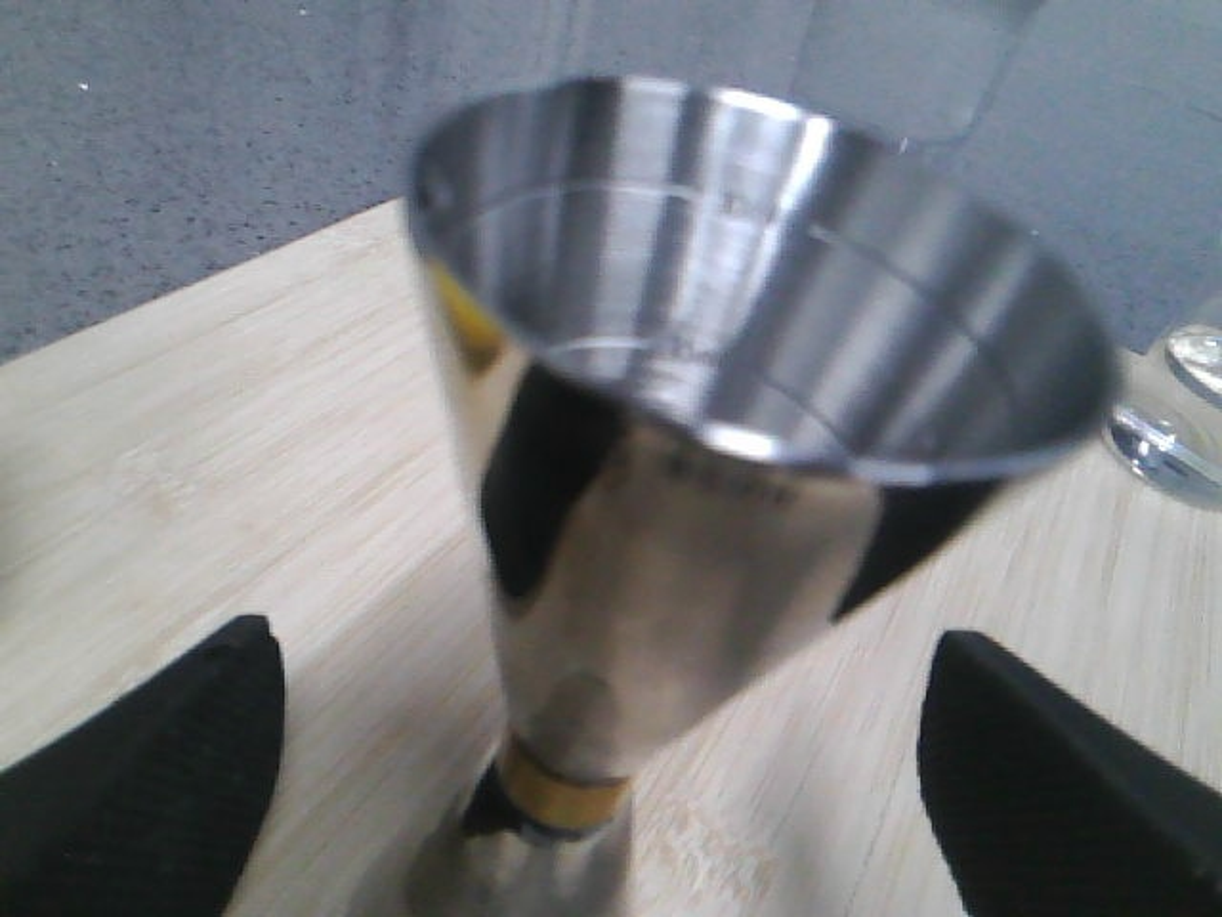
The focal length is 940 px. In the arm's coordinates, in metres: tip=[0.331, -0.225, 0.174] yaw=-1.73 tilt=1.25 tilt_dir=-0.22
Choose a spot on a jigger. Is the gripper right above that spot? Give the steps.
Jigger: at (749, 354)
Spot straight below the gripper: (609, 687)
Offset right in the image ≈ 0.001 m
Offset up in the image ≈ -0.002 m
Image right, in the arm's axes = (cos(yaw), sin(yaw)) = (cos(-1.73), sin(-1.73)) = (-0.159, -0.987)
Image up, in the arm's axes = (-sin(yaw), cos(yaw)) = (0.987, -0.159)
Move = offset right * image right + offset up * image up = 0.001 * (-0.159, -0.987) + (-0.002) * (0.987, -0.159) = (-0.002, -0.001) m
New position = tip + move = (0.331, -0.225) + (-0.002, -0.001) = (0.329, -0.226) m
Length of the move = sqrt((-0.002)^2 + (-0.001)^2) = 0.002 m
Lined up (within 0.02 m)? 0.002 < 0.02, so yes
